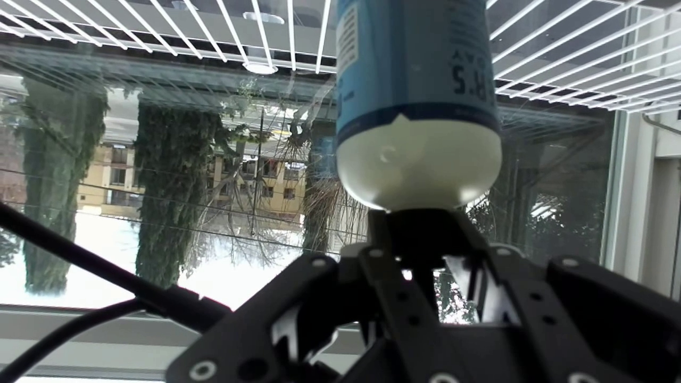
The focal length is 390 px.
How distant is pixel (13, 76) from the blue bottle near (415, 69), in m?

approx. 0.521 metres

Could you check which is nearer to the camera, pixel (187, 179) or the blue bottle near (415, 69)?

the blue bottle near (415, 69)

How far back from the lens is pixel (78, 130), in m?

approx. 0.467 metres

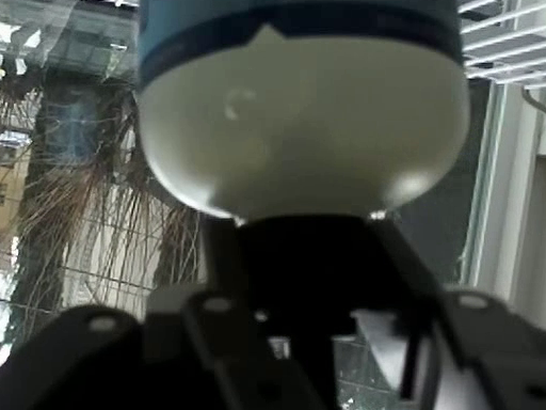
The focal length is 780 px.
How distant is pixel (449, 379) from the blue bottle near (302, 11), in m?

approx. 0.064 metres

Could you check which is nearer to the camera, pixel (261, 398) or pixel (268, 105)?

pixel (261, 398)

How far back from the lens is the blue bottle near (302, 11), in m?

approx. 0.137 metres

